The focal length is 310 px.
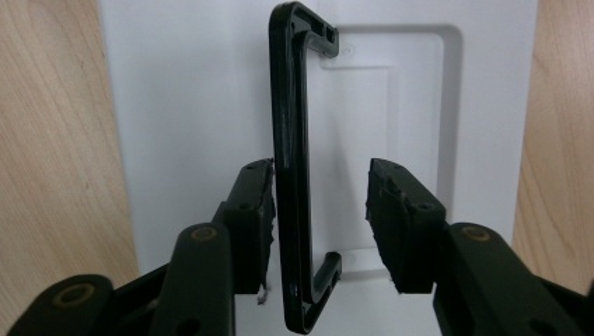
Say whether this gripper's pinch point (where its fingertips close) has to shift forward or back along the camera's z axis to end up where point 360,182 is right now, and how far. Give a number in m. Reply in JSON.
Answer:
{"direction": "forward", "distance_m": 0.023}

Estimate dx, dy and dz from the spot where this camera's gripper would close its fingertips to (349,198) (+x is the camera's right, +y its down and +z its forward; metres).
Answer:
(0.015, 0.007, 0.024)

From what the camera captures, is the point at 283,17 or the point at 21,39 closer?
the point at 283,17

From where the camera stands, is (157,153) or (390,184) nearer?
(390,184)

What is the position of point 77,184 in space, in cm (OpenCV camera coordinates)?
(-10.7, 0.8, 14.8)

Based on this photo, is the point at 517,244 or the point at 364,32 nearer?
the point at 364,32

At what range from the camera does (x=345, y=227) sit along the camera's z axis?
0.456 ft

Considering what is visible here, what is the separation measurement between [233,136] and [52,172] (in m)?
0.10

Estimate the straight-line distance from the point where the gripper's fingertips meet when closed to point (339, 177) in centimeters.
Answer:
2.3

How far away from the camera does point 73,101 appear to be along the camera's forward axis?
0.459ft

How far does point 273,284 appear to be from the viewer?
13.9 centimetres

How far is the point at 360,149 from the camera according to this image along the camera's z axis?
0.432 feet

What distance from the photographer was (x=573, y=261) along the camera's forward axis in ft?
0.60

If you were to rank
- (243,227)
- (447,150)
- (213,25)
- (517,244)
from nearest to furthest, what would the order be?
(243,227)
(213,25)
(447,150)
(517,244)

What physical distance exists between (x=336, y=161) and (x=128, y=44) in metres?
0.09

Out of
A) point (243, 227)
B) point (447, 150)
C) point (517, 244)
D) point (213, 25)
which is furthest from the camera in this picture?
point (517, 244)

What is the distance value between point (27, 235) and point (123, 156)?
3.19 inches

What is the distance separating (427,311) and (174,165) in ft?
0.45

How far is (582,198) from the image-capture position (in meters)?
0.17

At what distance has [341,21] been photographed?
0.12 m

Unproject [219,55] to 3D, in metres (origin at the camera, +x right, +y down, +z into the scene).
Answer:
(-0.030, -0.043, 0.116)

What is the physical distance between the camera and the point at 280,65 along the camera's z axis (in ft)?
0.28

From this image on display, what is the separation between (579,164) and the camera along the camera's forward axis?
17.0cm

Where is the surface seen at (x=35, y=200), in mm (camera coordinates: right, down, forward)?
(-127, 16, 147)

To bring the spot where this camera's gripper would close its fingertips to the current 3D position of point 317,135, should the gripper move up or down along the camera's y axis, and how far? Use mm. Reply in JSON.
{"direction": "up", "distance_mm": 20}

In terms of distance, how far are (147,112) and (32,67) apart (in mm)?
67

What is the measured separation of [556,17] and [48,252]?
0.926ft
